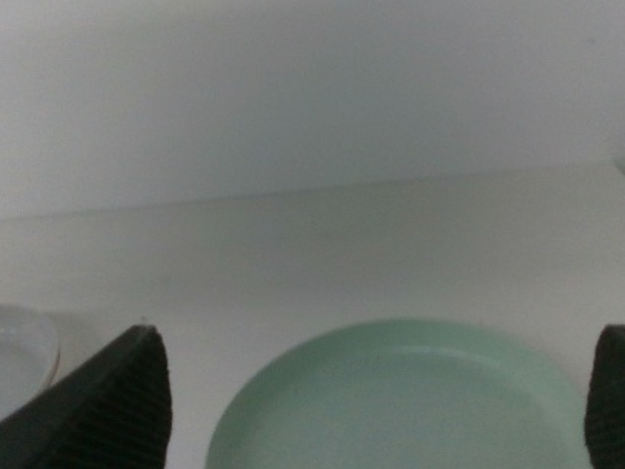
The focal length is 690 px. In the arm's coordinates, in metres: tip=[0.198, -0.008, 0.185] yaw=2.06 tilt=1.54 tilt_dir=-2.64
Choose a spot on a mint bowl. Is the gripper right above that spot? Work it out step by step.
Mint bowl: at (398, 397)
Spot straight below the gripper: below the picture
Error right in the picture: about 0.003 m
Error up in the picture: about 0.216 m
Picture right, in the arm's axes = (cos(yaw), sin(yaw)) = (cos(2.06), sin(2.06)) = (-0.470, 0.883)
Picture up, in the arm's axes = (-sin(yaw), cos(yaw)) = (-0.883, -0.470)
Move = error right * picture right + error up * picture up = 0.003 * (-0.470, 0.883) + 0.216 * (-0.883, -0.470) = (-0.192, -0.099) m
New position = tip + move = (0.198, -0.008) + (-0.192, -0.099) = (0.006, -0.107) m
Distance to move = sqrt((-0.192)^2 + (-0.099)^2) = 0.216 m
Lined up (within 0.02 m)? 0.216 >= 0.02, so no
